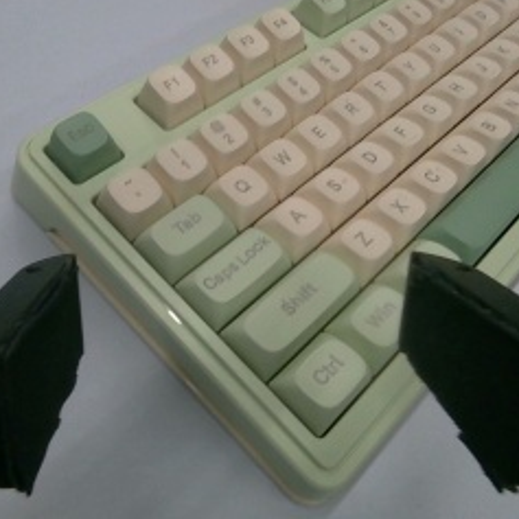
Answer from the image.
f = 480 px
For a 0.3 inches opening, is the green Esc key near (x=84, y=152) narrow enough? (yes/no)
no
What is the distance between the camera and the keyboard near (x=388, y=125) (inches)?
7
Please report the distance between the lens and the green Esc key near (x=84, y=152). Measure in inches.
6
